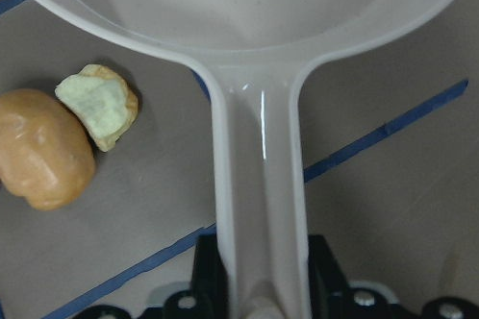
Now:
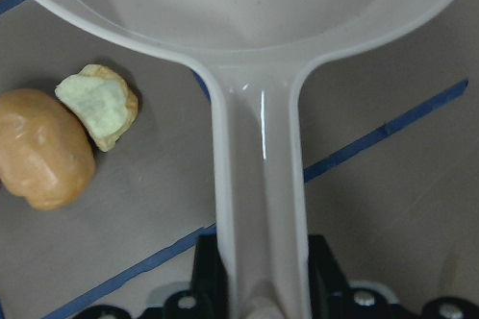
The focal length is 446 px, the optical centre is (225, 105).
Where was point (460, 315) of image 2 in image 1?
on the gripper
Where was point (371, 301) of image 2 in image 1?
on the gripper
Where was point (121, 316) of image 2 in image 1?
on the gripper
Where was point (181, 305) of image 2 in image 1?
on the gripper
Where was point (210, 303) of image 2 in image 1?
on the gripper
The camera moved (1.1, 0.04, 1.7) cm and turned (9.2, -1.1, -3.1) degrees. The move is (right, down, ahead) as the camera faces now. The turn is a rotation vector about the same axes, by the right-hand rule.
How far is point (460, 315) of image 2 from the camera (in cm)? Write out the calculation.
Same point in image 1: it moves with the camera, so can't triangulate
Estimated depth ≈ 10.2 cm
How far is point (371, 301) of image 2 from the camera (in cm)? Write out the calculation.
Same point in image 1: it moves with the camera, so can't triangulate
Estimated depth ≈ 11.2 cm
